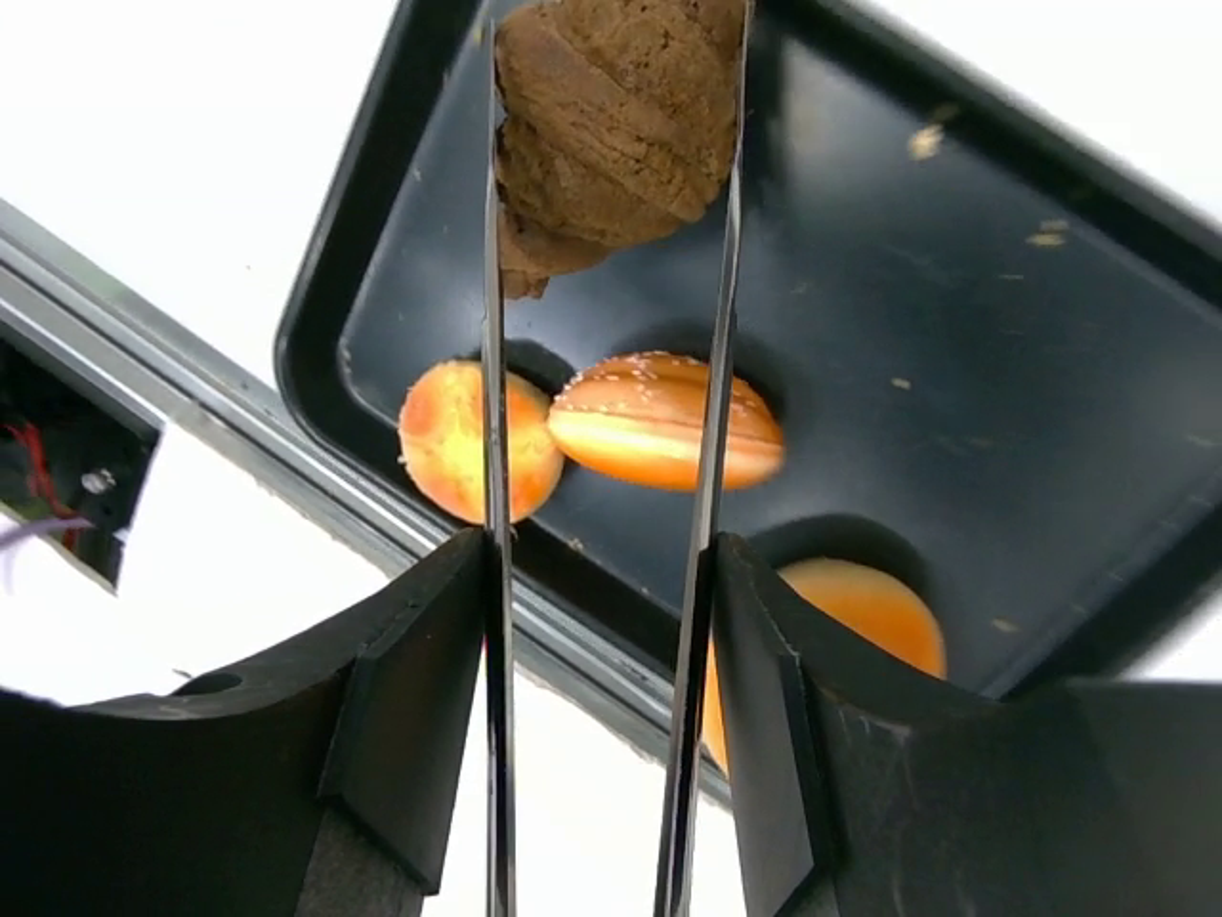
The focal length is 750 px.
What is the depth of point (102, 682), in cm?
44.1
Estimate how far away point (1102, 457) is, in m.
0.262
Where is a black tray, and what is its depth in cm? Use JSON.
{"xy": [993, 383], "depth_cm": 26.4}
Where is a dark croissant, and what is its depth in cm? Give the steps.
Location: (615, 115)
Endpoints: (499, 149), (732, 149)
Size in pixels = 732 - 499 = 233 px
True size ~ 6.3 cm
Distance from the camera = focal length * true size / size in pixels = 750 * 6.3 / 233 = 20.3 cm
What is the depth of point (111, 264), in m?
0.343
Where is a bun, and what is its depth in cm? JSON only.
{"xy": [455, 440], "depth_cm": 28.4}
